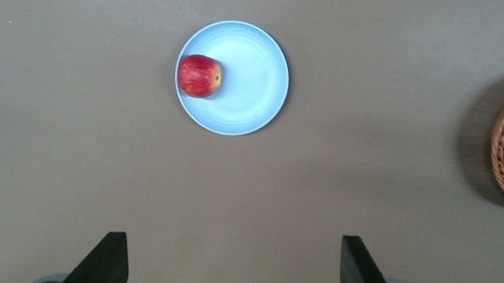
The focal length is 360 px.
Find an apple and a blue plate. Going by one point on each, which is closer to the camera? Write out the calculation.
Apple: at (200, 76), depth ≈ 58.5 cm
Blue plate: at (250, 82), depth ≈ 65.1 cm
Comparison: 58.5 < 65.1
Closer to the camera: apple
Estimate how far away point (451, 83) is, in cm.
63.2
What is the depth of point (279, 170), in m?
0.68
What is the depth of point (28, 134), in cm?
70.5
